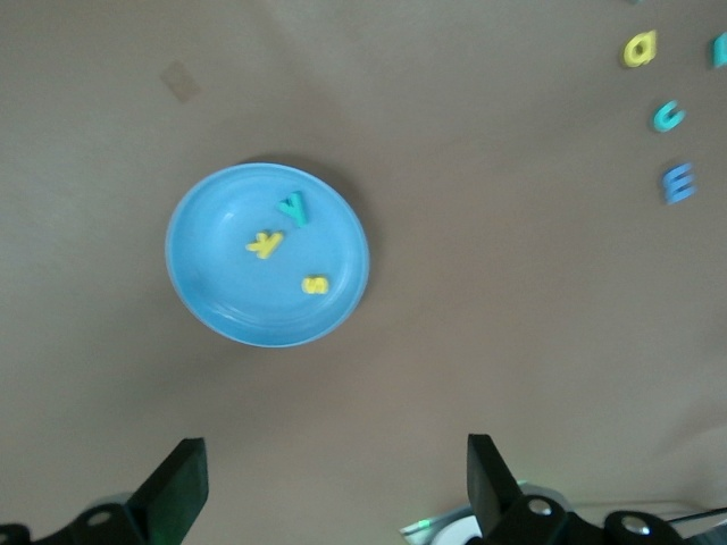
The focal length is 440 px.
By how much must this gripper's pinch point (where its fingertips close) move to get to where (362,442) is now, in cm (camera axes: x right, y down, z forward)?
(0.5, 15.3, 41.0)

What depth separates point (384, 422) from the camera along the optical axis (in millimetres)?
564

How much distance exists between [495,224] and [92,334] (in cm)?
45.9

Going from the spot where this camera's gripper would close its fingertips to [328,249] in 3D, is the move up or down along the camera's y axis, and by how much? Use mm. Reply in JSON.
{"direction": "up", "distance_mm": 92}

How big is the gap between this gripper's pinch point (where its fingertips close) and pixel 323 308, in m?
0.32

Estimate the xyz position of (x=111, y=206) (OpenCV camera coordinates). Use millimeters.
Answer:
(-252, -71, 432)

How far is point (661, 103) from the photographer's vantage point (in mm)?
425

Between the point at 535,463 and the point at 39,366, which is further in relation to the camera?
the point at 535,463

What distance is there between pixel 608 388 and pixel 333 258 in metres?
0.40

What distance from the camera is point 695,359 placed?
1.817ft

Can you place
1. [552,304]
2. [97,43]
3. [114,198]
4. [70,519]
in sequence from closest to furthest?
[97,43] → [114,198] → [552,304] → [70,519]

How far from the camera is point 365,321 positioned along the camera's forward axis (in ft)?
1.65

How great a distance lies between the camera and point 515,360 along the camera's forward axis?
0.54 metres

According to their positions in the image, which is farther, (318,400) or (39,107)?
(318,400)

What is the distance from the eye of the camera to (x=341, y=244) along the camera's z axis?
456mm

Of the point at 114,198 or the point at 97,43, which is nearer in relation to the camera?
the point at 97,43

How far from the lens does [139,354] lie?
0.50 m

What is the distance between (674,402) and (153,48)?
0.73 m

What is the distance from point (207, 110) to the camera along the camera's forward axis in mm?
402

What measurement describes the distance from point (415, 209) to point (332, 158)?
98 mm

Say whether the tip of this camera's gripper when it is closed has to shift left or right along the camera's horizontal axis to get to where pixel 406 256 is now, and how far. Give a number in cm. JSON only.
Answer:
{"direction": "right", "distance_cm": 5.2}

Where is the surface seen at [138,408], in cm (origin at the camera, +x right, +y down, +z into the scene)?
(-27.8, 15.9, 53.1)

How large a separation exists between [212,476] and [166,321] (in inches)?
9.31

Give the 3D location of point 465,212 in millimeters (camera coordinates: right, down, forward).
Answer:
(102, -67, 457)

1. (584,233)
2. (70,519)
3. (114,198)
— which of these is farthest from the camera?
(70,519)

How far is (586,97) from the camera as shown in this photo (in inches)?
16.46

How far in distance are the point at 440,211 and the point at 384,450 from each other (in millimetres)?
328
